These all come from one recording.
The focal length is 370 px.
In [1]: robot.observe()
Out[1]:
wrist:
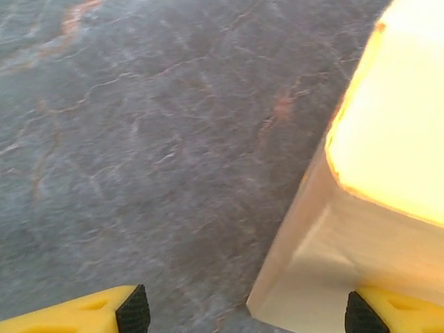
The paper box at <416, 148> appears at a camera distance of 6.7 centimetres.
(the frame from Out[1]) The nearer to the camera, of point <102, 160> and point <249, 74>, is point <102, 160>.
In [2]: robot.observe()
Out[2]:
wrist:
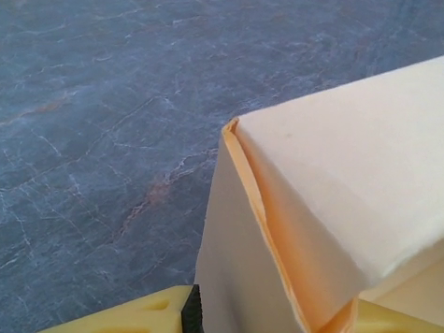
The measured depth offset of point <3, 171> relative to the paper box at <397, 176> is 13.1 centimetres.
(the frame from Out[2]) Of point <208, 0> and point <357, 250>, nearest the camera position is point <357, 250>.
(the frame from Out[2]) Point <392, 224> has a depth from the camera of 5.9 centimetres.
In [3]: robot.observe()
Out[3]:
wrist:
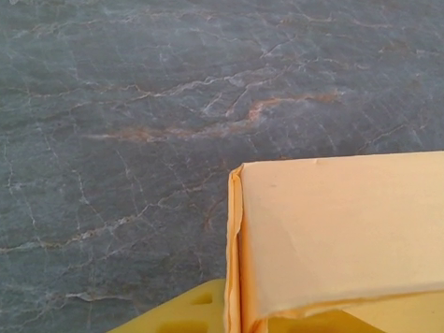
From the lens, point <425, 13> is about 40.6 centimetres away.
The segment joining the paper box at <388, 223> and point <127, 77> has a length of 18.6 centimetres.
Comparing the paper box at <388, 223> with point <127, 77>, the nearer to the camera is the paper box at <388, 223>.
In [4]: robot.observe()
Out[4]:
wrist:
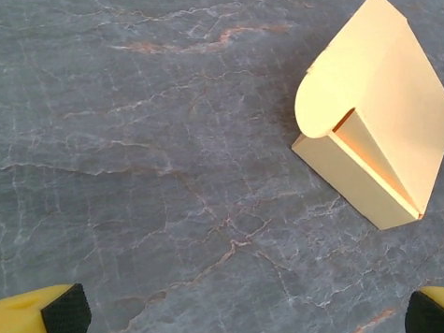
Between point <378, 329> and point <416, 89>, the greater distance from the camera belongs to point <416, 89>.
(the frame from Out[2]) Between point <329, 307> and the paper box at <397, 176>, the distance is 2.6 centimetres.
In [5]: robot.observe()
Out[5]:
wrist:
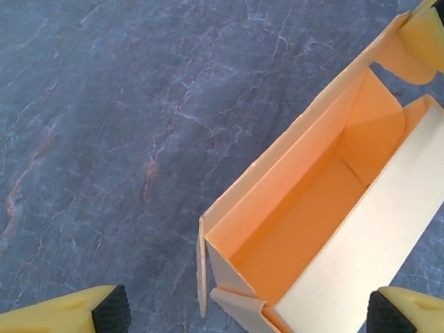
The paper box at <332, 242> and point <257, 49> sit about 26.5 centimetres from each other.
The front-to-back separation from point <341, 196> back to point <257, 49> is 12.2 centimetres.
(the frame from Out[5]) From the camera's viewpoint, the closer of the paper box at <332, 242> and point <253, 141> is the paper box at <332, 242>.
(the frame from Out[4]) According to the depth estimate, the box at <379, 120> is 25.3 centimetres from the camera.
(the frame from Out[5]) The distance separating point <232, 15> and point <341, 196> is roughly 25.0 centimetres.
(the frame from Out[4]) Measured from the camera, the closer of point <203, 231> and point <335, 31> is point <203, 231>.
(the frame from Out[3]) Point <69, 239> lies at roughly 15.5 centimetres from the camera.
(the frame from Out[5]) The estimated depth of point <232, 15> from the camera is 40.3 centimetres.
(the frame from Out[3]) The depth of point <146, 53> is 23.5 centimetres.
